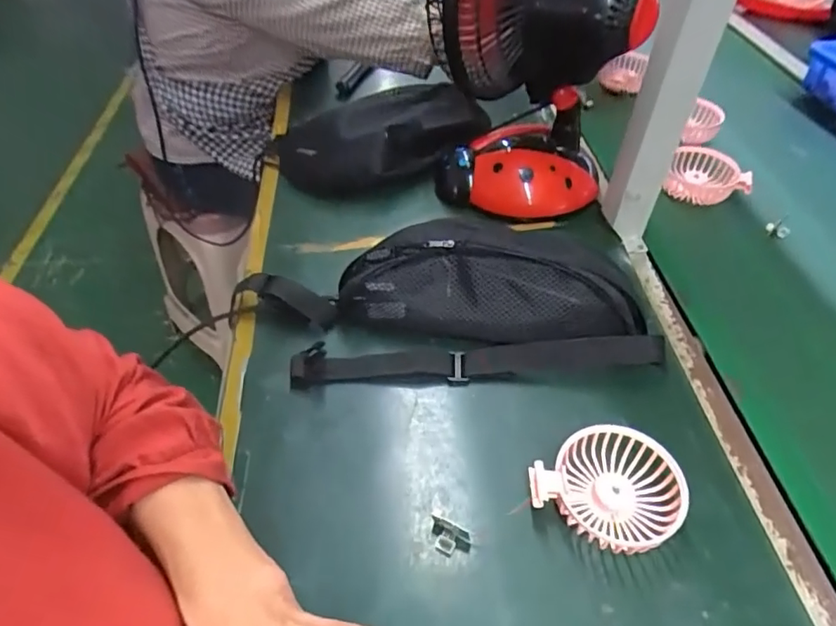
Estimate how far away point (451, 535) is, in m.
0.374
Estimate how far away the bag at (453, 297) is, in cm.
51.0
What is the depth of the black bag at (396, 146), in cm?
68.1
